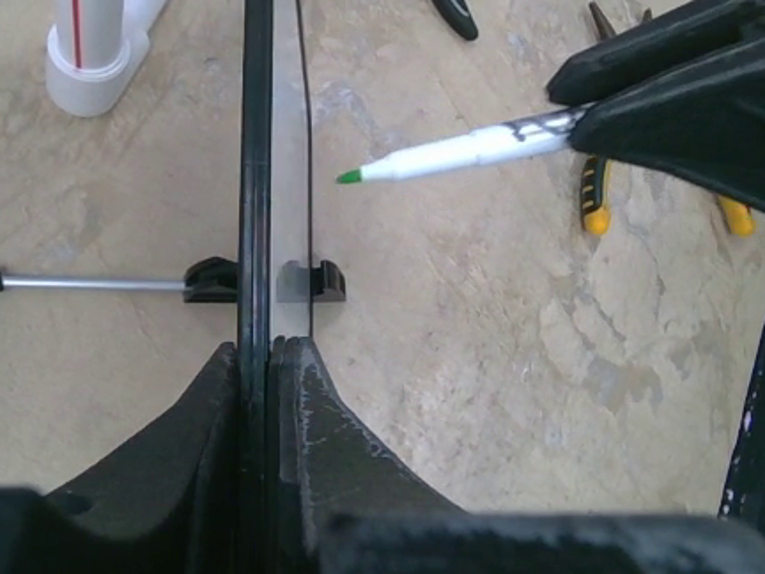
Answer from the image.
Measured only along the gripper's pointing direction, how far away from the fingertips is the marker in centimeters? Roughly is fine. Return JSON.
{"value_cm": 6}
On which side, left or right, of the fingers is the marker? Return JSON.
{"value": "right"}
